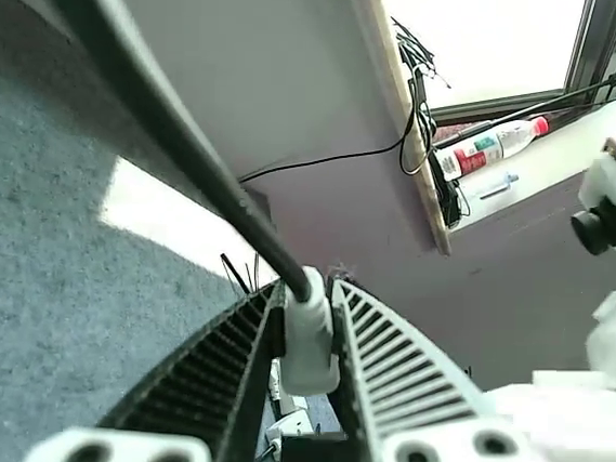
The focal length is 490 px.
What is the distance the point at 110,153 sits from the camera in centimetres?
41.6

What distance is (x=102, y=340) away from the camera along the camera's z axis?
1.013ft

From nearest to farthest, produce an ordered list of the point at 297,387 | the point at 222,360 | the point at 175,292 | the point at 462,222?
the point at 222,360 < the point at 297,387 < the point at 175,292 < the point at 462,222

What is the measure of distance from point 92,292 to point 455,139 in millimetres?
697

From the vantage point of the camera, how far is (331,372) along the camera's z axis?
12.6 centimetres

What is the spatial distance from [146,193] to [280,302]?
34.7cm

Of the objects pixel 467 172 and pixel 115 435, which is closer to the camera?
pixel 115 435

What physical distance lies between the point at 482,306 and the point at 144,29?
1.388m

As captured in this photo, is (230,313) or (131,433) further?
(230,313)

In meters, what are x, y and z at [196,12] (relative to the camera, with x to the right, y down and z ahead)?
(-0.093, -0.183, 0.411)

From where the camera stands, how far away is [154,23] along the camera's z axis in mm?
410

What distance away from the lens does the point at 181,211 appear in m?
0.482

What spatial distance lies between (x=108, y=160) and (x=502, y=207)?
85.6 centimetres

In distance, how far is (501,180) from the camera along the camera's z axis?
1.040 m

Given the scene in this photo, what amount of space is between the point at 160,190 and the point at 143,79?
41.0cm

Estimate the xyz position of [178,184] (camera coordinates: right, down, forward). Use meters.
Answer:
(-0.129, -0.046, 0.490)

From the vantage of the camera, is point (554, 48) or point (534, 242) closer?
point (554, 48)

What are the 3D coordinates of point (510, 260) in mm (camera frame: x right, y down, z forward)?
(549, 79, 1314)

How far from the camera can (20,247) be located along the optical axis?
11.14 inches

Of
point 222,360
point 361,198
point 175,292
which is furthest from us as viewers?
point 361,198

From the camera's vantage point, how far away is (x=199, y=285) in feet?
1.475

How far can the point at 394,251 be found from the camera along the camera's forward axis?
40.77 inches

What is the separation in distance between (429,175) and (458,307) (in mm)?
939
